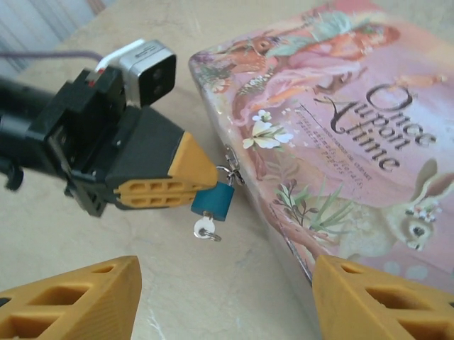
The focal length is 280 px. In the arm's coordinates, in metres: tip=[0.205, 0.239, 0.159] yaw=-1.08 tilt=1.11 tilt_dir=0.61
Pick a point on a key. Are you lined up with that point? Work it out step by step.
Key: pixel (205, 228)
Going straight down, the gripper lands at: (278, 328)
Offset right in the picture: about -0.033 m
Offset up in the picture: about 0.049 m
Picture right, in the arm's axes = (cos(yaw), sin(yaw)) = (cos(-1.08), sin(-1.08)) = (0.471, -0.882)
Picture up, in the arm's axes = (-sin(yaw), cos(yaw)) = (0.882, 0.471)
Move = offset right * picture right + offset up * picture up = -0.033 * (0.471, -0.882) + 0.049 * (0.882, 0.471) = (0.028, 0.052) m
Goal = tip + move = (0.205, 0.239) + (0.028, 0.052) = (0.233, 0.291) m
Length of the move = sqrt(0.028^2 + 0.052^2) = 0.059 m
Lined up (within 0.02 m)? 0.059 >= 0.02, so no
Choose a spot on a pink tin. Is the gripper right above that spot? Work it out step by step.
Pink tin: pixel (340, 127)
Going straight down, the gripper lands at: (278, 328)
Offset right in the picture: about 0.064 m
Offset up in the picture: about 0.107 m
Picture right, in the arm's axes = (cos(yaw), sin(yaw)) = (cos(-1.08), sin(-1.08)) = (0.471, -0.882)
Picture up, in the arm's axes = (-sin(yaw), cos(yaw)) = (0.882, 0.471)
Move = offset right * picture right + offset up * picture up = 0.064 * (0.471, -0.882) + 0.107 * (0.882, 0.471) = (0.125, -0.006) m
Goal = tip + move = (0.205, 0.239) + (0.125, -0.006) = (0.330, 0.233) m
Length of the move = sqrt(0.125^2 + (-0.006)^2) = 0.125 m
Lined up (within 0.02 m)? 0.125 >= 0.02, so no
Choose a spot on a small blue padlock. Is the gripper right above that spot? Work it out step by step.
Small blue padlock: pixel (214, 200)
Going straight down, the gripper lands at: (278, 328)
Offset right in the picture: about -0.025 m
Offset up in the picture: about 0.066 m
Picture right, in the arm's axes = (cos(yaw), sin(yaw)) = (cos(-1.08), sin(-1.08)) = (0.471, -0.882)
Picture up, in the arm's axes = (-sin(yaw), cos(yaw)) = (0.882, 0.471)
Move = offset right * picture right + offset up * picture up = -0.025 * (0.471, -0.882) + 0.066 * (0.882, 0.471) = (0.046, 0.053) m
Goal = tip + move = (0.205, 0.239) + (0.046, 0.053) = (0.251, 0.292) m
Length of the move = sqrt(0.046^2 + 0.053^2) = 0.070 m
Lined up (within 0.02 m)? 0.070 >= 0.02, so no
